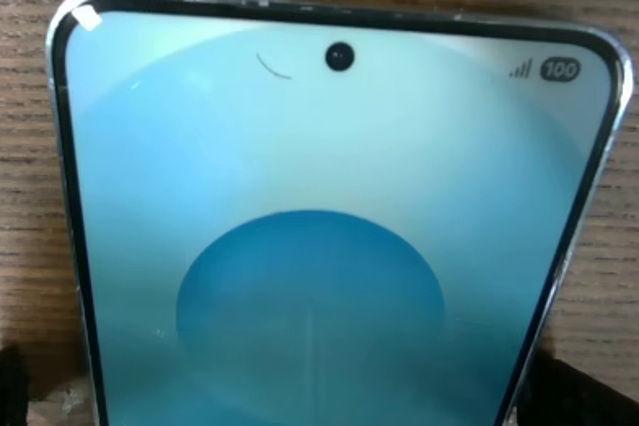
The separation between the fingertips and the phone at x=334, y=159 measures 4.7 cm.
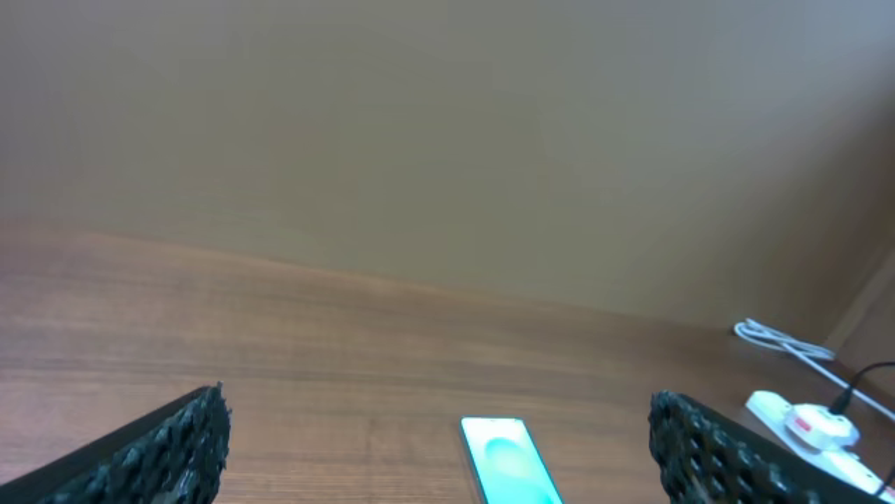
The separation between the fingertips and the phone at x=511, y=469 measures 34.0 cm.
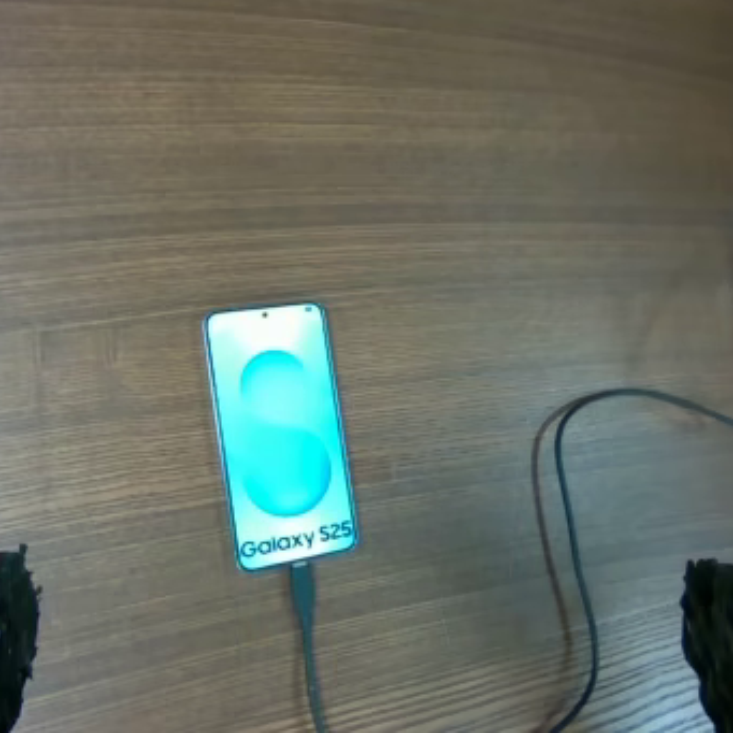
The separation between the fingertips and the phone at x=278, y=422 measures 30.6 cm.
